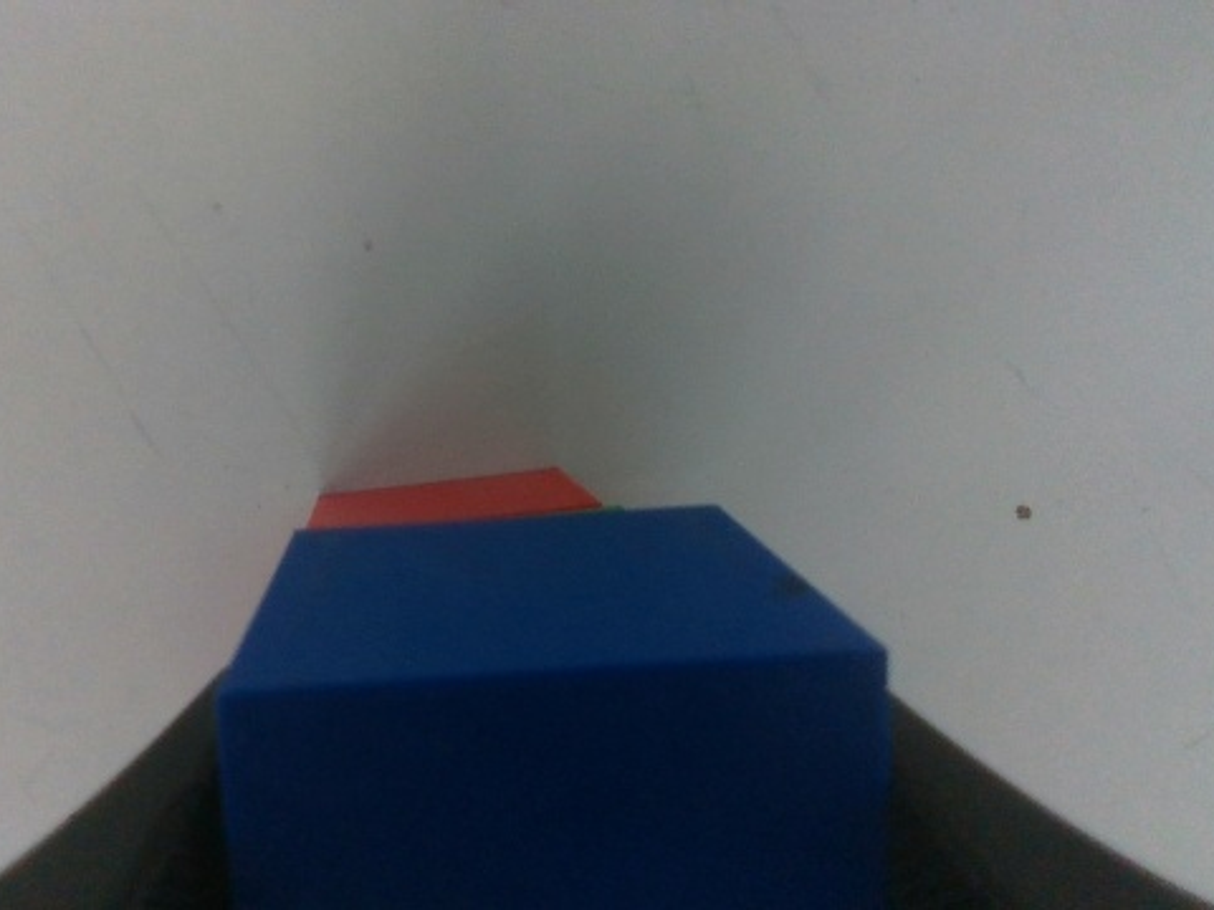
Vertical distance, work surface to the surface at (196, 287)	0.0 inches
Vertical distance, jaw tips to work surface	4.5 inches
